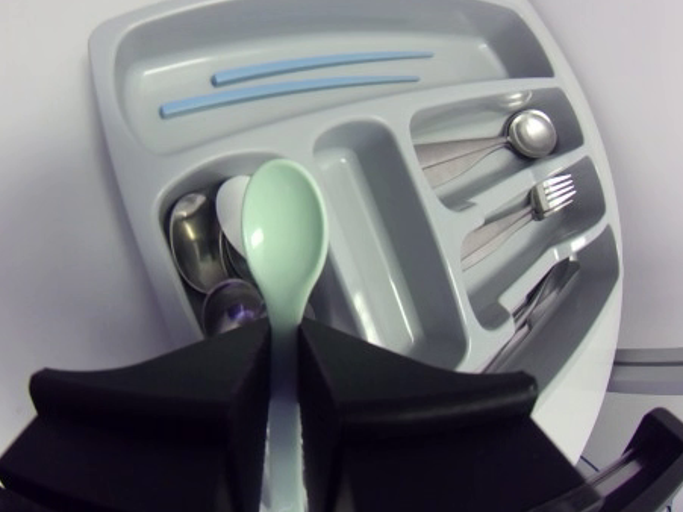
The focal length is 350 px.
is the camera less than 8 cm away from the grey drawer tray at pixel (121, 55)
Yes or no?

No

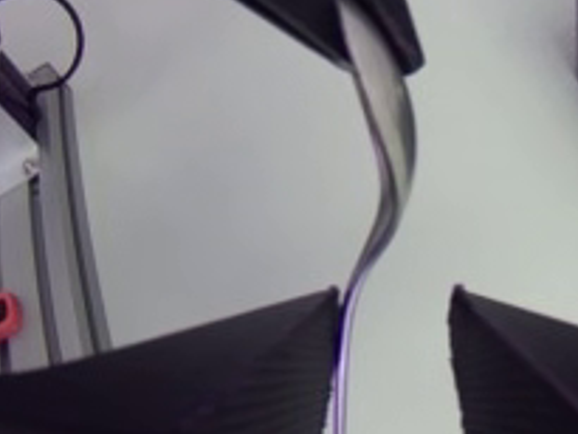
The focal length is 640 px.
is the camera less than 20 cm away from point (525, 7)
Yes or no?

No

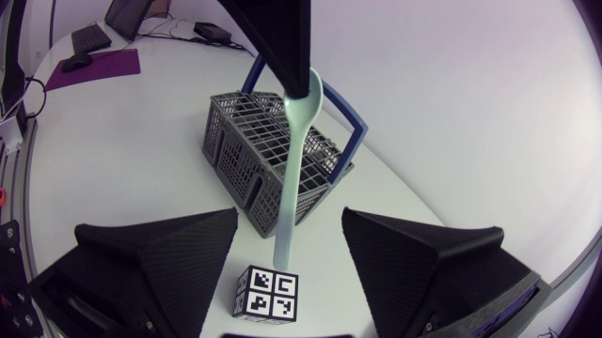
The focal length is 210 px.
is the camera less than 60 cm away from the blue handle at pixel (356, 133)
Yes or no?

Yes

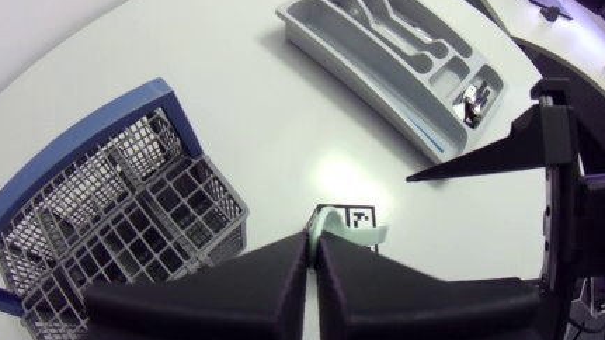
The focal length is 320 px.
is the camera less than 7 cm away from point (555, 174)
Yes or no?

No

